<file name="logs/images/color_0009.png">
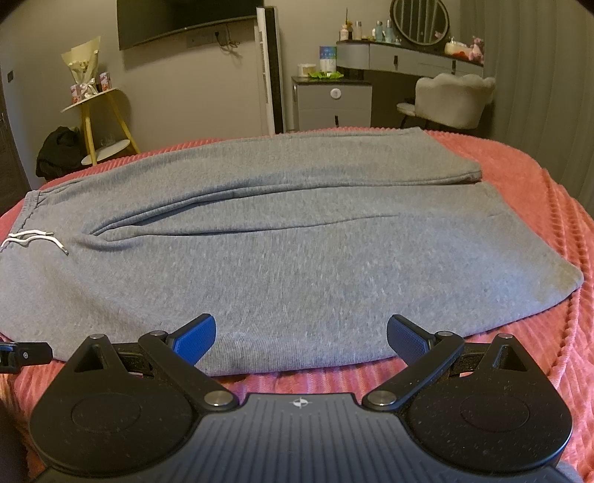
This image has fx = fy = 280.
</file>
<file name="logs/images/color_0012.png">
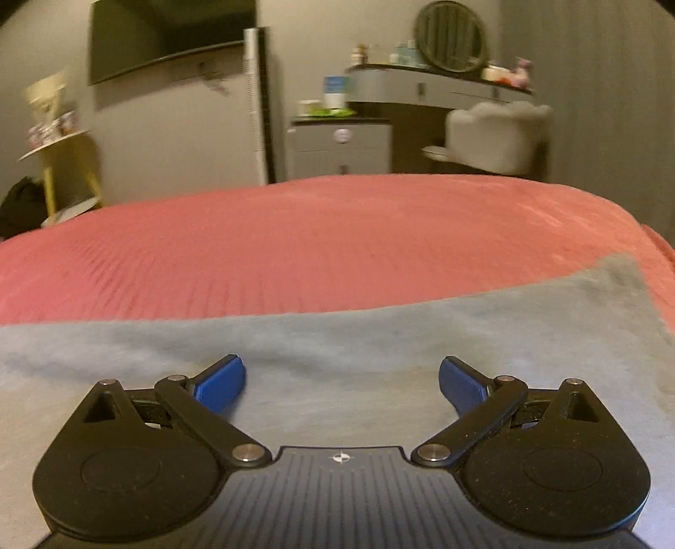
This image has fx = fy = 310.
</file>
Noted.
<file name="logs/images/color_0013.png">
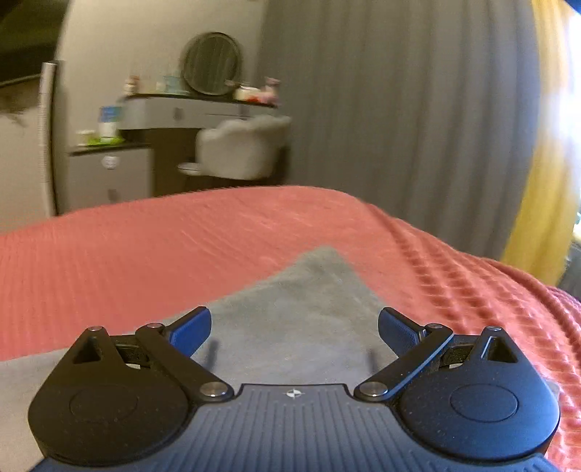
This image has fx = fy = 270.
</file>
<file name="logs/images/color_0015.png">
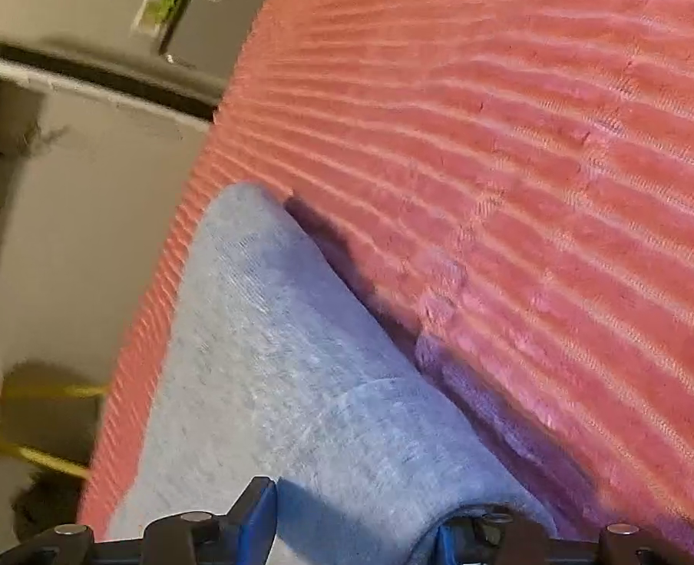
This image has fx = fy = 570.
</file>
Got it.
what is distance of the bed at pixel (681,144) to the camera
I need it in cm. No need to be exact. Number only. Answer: 14
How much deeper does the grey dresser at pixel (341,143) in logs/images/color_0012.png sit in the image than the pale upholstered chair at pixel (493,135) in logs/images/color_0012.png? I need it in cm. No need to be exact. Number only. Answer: 18
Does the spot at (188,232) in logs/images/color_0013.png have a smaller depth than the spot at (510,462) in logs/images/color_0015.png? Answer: no
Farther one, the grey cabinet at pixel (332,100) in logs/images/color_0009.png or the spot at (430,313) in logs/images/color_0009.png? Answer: grey cabinet at pixel (332,100) in logs/images/color_0009.png
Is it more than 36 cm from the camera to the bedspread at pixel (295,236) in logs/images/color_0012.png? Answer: no
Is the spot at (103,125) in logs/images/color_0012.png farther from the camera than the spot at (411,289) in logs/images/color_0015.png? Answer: yes
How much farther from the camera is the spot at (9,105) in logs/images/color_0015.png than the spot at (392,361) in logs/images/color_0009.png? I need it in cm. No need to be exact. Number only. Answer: 147
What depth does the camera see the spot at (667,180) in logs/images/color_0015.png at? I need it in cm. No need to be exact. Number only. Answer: 14
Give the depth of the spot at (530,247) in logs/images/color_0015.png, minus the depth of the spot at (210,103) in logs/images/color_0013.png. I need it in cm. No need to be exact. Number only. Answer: -113
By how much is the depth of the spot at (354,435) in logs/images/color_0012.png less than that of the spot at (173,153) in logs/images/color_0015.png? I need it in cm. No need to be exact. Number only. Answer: 186
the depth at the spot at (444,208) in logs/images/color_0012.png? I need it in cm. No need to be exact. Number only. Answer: 32
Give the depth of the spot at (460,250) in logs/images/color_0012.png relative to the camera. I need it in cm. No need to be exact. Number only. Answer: 24
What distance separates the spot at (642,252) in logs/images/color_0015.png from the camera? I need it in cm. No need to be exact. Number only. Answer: 14
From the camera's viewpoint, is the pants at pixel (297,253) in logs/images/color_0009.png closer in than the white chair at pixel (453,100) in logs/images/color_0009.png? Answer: yes
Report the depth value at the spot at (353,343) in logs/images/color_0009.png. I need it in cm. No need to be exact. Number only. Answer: 21
